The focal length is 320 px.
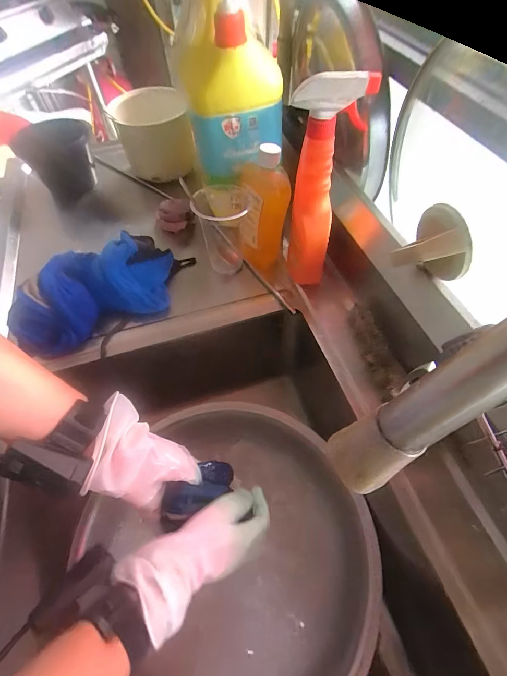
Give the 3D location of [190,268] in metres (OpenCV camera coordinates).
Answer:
(-0.110, -0.120, 0.553)

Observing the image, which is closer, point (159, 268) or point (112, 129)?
point (159, 268)

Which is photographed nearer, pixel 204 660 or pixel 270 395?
pixel 204 660

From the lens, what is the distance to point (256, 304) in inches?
19.67

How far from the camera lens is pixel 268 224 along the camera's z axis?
50.9 centimetres

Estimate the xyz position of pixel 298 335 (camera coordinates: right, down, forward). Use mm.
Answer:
(77, -5, 554)

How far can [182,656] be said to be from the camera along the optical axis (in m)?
0.42

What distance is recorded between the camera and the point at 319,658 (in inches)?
15.54

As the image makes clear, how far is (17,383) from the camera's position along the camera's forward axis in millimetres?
298

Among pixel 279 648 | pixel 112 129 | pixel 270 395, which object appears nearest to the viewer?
pixel 279 648

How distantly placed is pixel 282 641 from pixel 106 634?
0.29 m

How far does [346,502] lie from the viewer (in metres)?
0.48

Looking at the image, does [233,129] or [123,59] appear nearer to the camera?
[233,129]

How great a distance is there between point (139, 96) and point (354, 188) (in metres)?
0.50

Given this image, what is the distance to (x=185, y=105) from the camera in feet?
1.72

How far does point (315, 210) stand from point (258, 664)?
0.59 metres

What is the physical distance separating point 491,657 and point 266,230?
0.56m

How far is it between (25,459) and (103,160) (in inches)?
27.80

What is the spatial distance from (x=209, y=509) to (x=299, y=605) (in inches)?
8.66

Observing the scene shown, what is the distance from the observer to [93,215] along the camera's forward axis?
700 mm

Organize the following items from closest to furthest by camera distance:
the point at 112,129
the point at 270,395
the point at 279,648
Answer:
the point at 279,648, the point at 270,395, the point at 112,129

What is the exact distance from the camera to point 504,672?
282 mm

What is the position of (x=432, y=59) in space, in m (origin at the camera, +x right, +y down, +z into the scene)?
(0.177, -0.277, 0.318)
